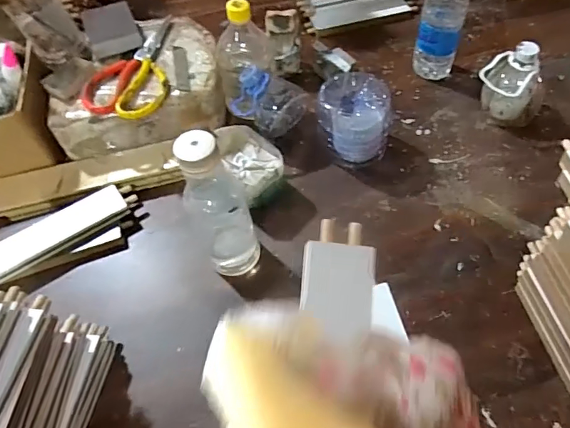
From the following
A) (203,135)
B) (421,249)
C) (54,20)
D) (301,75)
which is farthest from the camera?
(301,75)

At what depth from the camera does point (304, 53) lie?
827 millimetres

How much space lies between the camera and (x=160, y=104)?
63.3 cm

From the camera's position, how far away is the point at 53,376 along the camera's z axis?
0.465 metres

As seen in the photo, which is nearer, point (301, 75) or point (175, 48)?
point (175, 48)

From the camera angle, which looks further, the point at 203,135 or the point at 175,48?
the point at 175,48

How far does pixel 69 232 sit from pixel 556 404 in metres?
0.603

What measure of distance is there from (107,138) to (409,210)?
16.71 inches

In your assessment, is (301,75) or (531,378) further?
(301,75)

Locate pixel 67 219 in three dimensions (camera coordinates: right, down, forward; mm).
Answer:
(-272, 4, 631)

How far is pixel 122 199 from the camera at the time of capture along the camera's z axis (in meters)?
0.639

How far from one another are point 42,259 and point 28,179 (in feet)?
0.419

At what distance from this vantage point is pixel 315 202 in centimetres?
63.6

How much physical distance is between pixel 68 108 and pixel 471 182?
21.95 inches

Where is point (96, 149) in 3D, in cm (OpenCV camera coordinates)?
(-25.8, -9.2, 68.0)

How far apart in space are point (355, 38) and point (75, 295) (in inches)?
24.47

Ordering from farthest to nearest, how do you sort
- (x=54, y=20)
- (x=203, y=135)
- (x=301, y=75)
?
(x=301, y=75) → (x=54, y=20) → (x=203, y=135)

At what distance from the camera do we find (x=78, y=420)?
49.8cm

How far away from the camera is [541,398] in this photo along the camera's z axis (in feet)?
1.547

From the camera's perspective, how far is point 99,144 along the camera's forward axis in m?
0.675

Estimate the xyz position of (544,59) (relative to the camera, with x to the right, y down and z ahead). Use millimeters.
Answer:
(452, -268, 740)

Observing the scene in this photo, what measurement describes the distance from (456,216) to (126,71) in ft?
1.623

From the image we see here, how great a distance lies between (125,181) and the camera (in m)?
0.659
